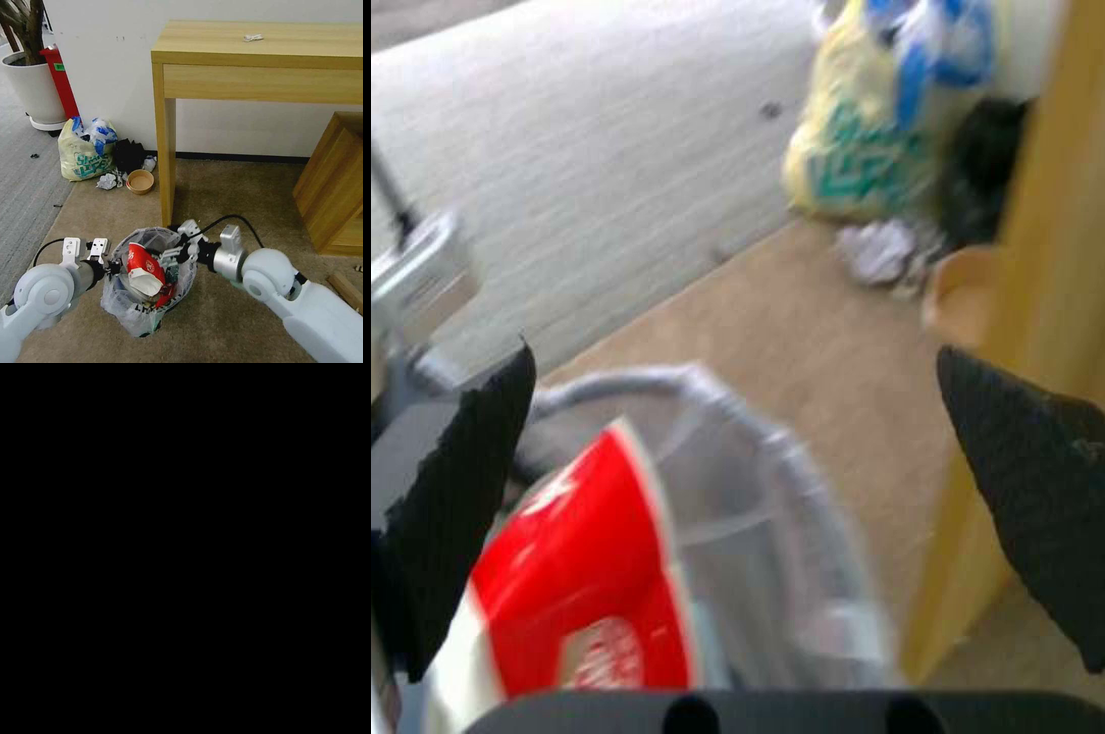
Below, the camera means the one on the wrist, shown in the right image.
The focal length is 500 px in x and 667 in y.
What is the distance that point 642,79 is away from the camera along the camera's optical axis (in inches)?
61.66

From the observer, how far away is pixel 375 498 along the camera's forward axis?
2.79 inches

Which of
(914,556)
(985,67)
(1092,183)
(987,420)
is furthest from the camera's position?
(985,67)

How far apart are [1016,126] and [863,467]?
18.89 inches

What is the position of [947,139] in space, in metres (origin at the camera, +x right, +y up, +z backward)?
(0.343, 0.282, -0.836)

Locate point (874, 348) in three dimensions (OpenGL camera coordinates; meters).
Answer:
(0.204, 0.021, -0.764)

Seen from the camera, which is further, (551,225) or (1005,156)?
(551,225)

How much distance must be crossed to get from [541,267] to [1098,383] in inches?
35.98

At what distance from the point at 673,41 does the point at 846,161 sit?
115.0cm

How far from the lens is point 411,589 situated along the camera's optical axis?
70 millimetres

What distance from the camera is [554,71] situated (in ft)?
5.49

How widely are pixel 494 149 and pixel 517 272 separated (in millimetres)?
535

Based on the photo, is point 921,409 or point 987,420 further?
point 921,409

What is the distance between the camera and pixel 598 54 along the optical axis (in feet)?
5.68

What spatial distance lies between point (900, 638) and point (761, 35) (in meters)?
1.60

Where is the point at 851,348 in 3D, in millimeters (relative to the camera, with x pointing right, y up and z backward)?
(172, 22, -768)

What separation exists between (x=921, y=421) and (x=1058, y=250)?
1.489 ft

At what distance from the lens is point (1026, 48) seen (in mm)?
817

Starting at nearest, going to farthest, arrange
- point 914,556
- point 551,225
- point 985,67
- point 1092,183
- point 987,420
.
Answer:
point 987,420 → point 1092,183 → point 914,556 → point 985,67 → point 551,225

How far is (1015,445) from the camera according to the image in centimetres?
9.9

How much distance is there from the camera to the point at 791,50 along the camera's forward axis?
1.58 metres

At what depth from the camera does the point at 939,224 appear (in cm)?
85.6
